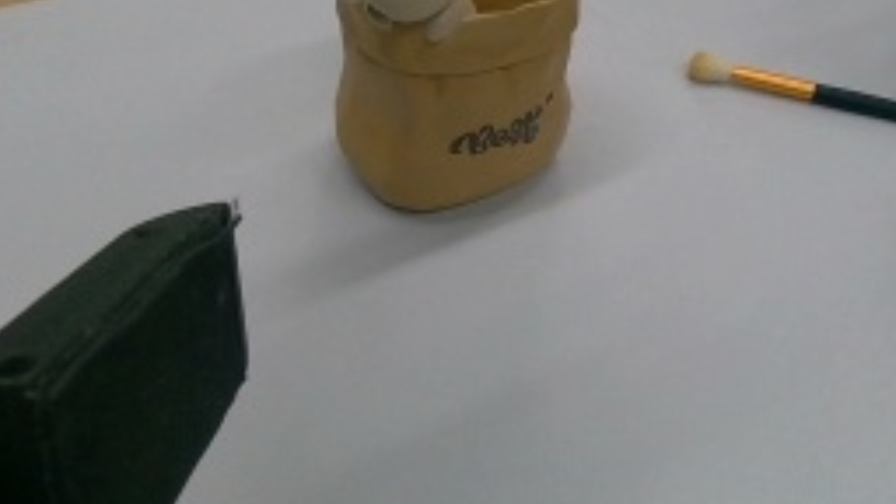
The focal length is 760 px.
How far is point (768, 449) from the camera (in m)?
0.208
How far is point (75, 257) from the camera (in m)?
0.248
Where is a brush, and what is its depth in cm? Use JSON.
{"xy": [712, 71], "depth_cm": 32.6}
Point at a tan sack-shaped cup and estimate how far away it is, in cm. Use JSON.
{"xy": [418, 99], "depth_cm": 23.3}
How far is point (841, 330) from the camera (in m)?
0.238
